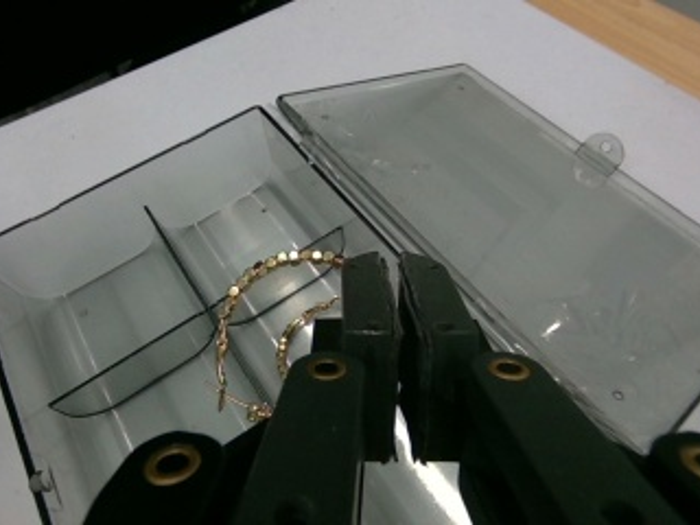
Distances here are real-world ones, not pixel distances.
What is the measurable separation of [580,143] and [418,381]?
0.20 meters

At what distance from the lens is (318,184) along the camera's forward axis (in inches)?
7.23

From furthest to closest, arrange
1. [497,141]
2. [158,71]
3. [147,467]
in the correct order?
[158,71], [497,141], [147,467]

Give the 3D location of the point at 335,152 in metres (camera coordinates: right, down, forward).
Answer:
(-0.005, -0.042, 0.183)

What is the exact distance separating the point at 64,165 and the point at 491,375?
25.8cm

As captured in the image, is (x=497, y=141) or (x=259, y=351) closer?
(x=259, y=351)

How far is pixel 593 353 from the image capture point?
5.67 inches

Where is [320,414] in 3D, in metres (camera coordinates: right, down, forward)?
(-0.004, 0.020, 0.061)

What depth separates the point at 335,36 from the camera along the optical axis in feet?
0.97

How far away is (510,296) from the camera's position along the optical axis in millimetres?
155

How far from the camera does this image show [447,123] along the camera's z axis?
239mm

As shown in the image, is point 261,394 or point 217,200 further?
point 217,200

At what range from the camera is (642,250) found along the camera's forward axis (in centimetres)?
19.7

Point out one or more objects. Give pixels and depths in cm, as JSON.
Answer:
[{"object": "curved divider", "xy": [272, 311], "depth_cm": 19.3}, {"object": "lid", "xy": [532, 219], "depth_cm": 20.7}]

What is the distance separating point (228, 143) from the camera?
199 millimetres

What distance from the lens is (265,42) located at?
0.30m

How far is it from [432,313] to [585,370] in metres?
0.08

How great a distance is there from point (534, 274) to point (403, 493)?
0.09 metres
